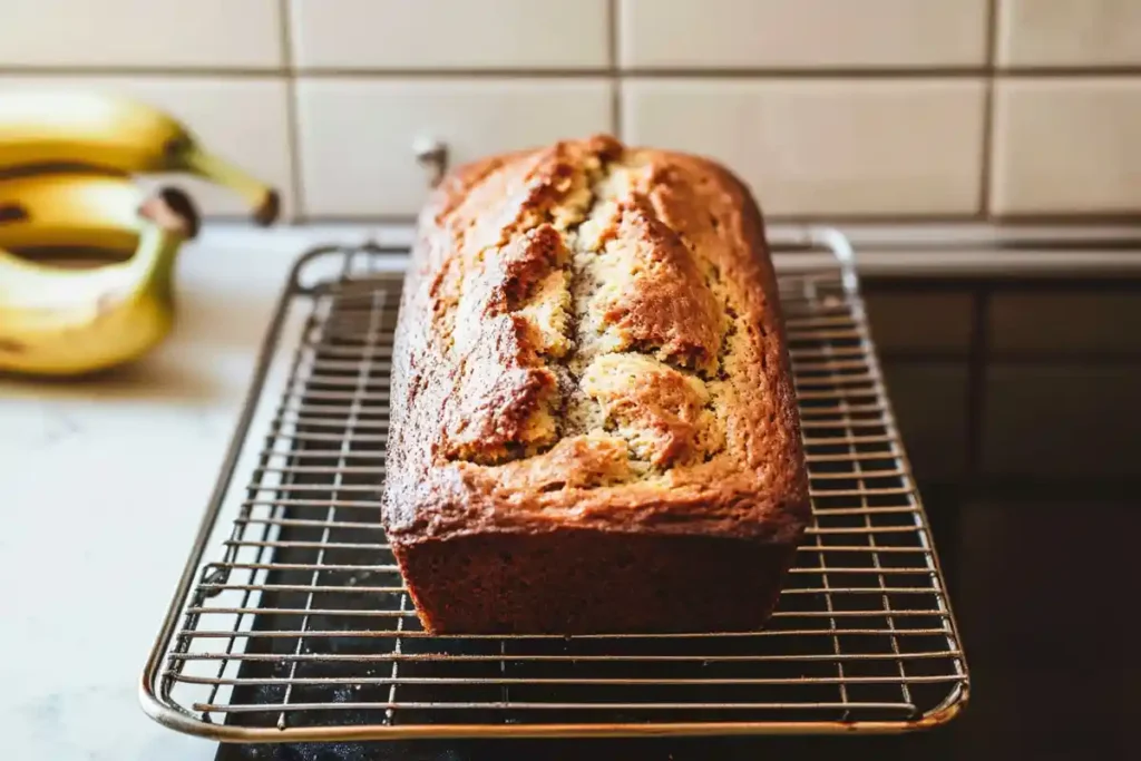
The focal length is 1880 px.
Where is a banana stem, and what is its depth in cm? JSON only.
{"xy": [233, 182], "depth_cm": 72.3}
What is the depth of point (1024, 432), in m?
0.672
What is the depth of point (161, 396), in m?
0.696
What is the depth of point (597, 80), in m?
0.768
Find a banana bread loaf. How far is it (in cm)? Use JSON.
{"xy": [591, 400], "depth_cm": 57.3}
